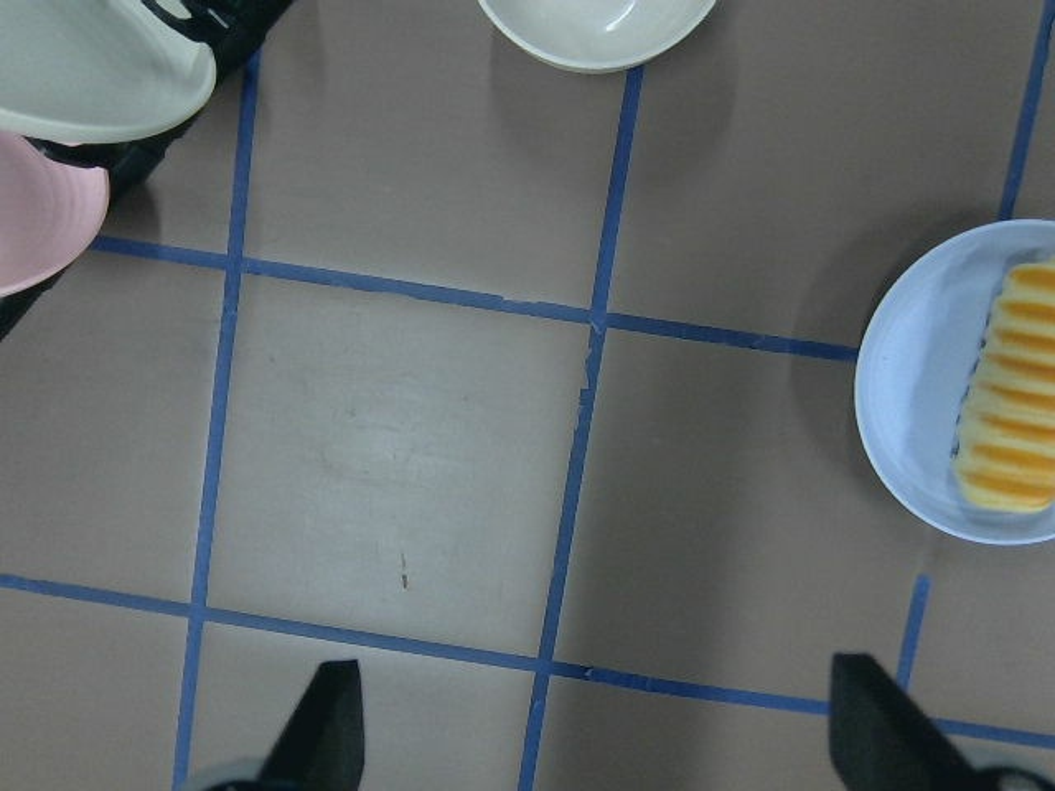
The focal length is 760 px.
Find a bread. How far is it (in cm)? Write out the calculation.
Location: (1014, 388)
Edges: (1003, 284), (1003, 511)
Size in the image = 511 - 284 = 227 px
True size ~ 14.1 cm
Depth = focal length * true size / size in the image = 760 * 14.1 / 227 = 47.2 cm
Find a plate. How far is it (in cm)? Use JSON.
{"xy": [915, 379], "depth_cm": 49.3}
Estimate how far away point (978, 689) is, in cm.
51.9
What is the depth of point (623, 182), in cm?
48.4
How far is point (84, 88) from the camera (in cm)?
39.9
